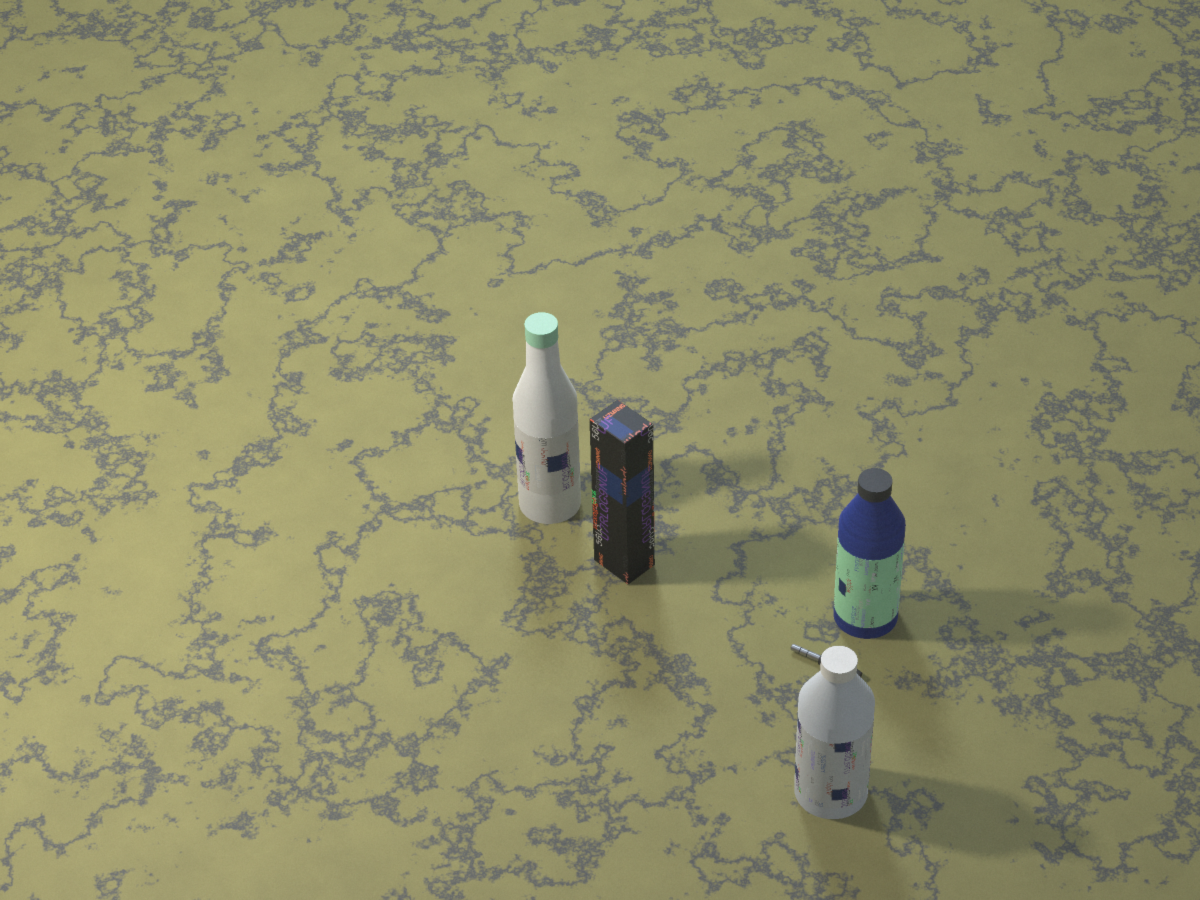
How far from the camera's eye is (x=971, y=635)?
96.85 inches

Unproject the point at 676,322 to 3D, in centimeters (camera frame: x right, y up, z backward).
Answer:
(7.9, 13.2, -277.3)

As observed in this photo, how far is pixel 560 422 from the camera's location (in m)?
2.482

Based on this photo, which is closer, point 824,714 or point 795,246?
point 824,714

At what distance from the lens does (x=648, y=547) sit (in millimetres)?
2505

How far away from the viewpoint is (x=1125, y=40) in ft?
10.174

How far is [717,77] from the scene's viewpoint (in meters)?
3.068

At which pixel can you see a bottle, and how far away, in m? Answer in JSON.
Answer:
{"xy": [869, 559], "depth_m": 2.385}

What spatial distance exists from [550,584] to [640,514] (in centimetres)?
11.9

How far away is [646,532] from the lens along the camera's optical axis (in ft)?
8.163

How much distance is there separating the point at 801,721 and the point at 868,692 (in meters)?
0.061

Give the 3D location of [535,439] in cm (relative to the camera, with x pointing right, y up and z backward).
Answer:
(-6.0, 1.0, -249.4)

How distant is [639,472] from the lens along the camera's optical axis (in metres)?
2.425

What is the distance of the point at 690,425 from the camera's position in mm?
2664

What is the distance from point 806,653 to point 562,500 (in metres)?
0.286

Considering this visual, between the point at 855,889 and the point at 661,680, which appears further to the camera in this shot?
the point at 661,680

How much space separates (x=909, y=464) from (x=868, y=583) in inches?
9.61

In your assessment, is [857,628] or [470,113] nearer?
[857,628]
